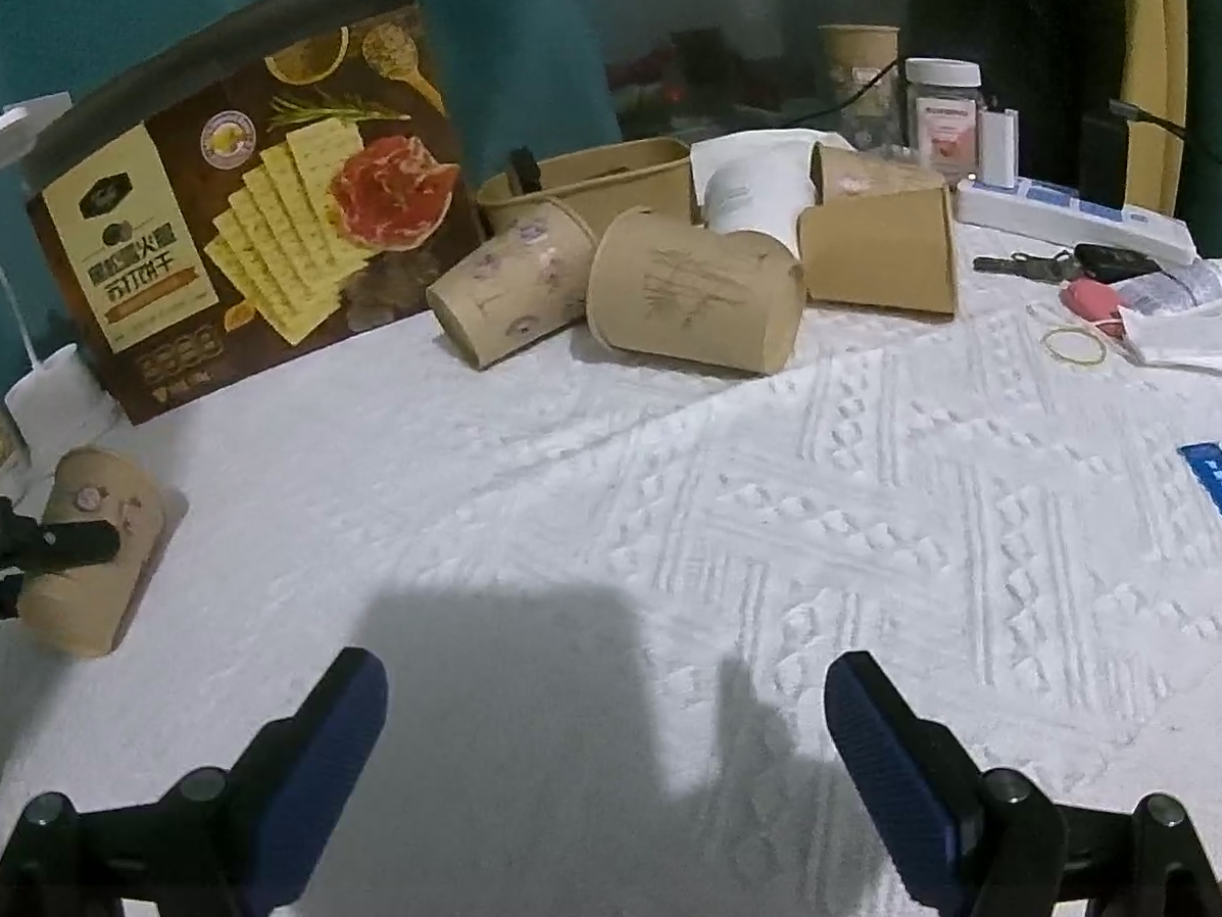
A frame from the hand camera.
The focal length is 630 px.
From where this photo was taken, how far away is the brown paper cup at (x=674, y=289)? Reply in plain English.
The brown paper cup at (x=674, y=289) has a depth from the camera of 10.1 inches.
